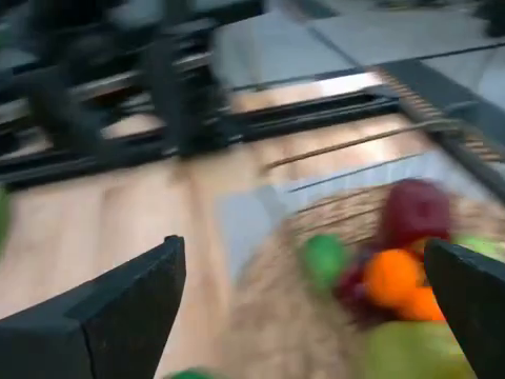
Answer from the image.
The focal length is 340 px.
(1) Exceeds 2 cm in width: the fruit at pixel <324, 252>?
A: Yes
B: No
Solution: A: Yes
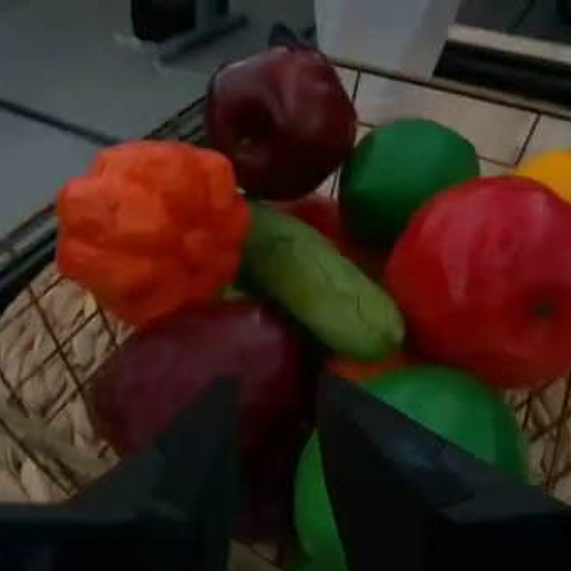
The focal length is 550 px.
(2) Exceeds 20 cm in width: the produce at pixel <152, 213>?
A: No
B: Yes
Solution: A: No
